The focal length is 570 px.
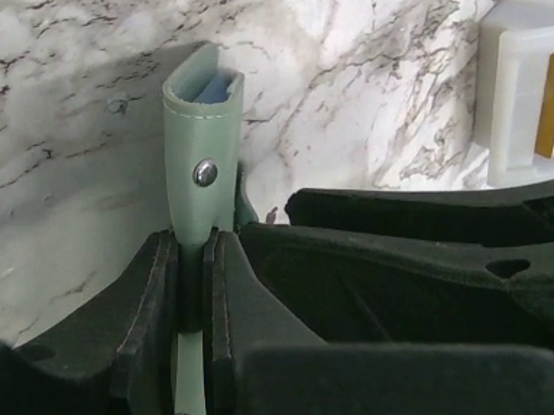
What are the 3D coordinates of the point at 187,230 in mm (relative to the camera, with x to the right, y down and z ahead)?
(-21, 5, 132)

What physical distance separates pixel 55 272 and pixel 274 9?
118mm

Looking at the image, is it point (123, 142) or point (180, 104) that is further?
point (123, 142)

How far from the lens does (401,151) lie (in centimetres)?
33.5

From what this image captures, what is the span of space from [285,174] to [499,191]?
0.295 ft

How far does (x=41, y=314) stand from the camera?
172 mm

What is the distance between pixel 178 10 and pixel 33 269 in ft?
0.29

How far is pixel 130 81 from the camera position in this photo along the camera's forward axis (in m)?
0.16

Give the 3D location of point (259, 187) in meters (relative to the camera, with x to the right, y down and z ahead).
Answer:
(-0.008, -0.009, 0.238)

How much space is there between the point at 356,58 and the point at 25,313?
6.90 inches

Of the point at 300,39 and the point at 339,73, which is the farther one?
the point at 339,73

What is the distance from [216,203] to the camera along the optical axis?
0.13m

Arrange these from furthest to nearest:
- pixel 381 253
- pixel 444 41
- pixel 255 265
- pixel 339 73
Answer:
pixel 444 41 > pixel 339 73 > pixel 255 265 > pixel 381 253

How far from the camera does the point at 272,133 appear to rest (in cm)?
23.0

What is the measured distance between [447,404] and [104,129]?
0.15 meters

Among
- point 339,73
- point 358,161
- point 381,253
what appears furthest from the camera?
point 358,161

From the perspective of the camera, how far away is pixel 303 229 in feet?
0.57

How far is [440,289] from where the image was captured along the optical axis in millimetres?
149

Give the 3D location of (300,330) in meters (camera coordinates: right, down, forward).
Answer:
(0.003, 0.018, 0.085)

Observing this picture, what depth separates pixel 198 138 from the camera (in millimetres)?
123

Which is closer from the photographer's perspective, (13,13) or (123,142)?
(13,13)

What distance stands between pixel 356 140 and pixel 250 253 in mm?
129

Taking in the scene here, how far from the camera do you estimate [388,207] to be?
19.5 centimetres
